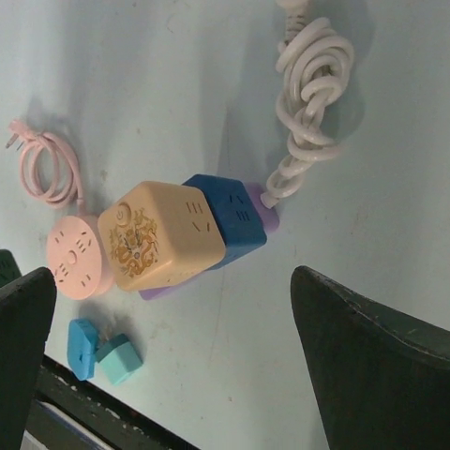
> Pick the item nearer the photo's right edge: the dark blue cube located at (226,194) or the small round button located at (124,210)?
The dark blue cube.
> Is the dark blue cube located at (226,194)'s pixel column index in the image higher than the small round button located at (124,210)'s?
Yes.
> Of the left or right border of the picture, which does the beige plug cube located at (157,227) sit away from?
Right.
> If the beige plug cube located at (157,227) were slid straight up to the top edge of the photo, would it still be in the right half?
No.
